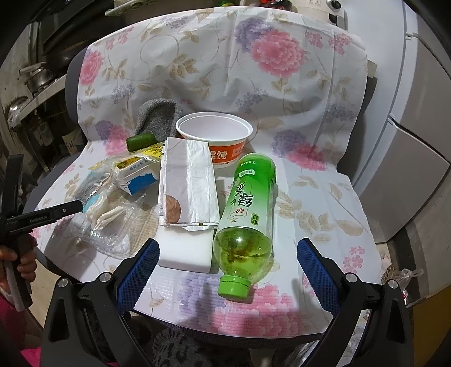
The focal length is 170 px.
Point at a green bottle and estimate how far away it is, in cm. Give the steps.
Location: (243, 241)
Opposite edges: (218, 225), (271, 228)
Span in pixels = sqrt((271 - 218)^2 + (228 - 225)^2) = 53 px
Actual span ≈ 5.8 cm
Distance from the camera = focal length * actual span / span in pixels = 170 * 5.8 / 53 = 18.6 cm
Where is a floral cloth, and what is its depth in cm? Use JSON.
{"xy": [290, 73], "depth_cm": 27.3}
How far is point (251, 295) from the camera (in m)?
0.17
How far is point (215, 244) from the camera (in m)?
0.19
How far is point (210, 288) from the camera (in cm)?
18.0
